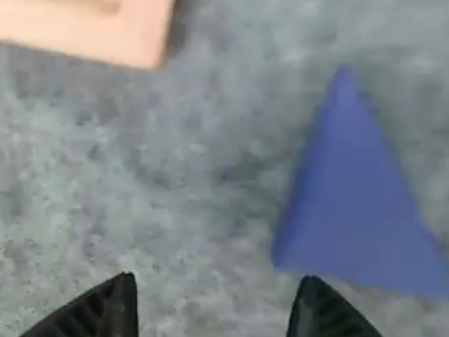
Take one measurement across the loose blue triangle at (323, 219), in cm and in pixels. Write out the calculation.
Physical span ~ 3.6 cm
Opposite edges: (271, 245), (407, 179)
Span in the image = sqrt((407 - 271)**2 + (245 - 179)**2) = 151 px
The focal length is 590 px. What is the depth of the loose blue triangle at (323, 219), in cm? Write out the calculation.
Distance = focal length * physical span / span in the image = 590 * 3.6 / 151 = 14.1 cm
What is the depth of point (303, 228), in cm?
14.2
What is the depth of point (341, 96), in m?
0.131
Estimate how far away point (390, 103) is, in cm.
13.4
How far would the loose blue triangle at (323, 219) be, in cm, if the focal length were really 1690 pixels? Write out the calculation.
Distance = focal length * physical span / span in the image = 1690 * 3.6 / 151 = 40.3 cm
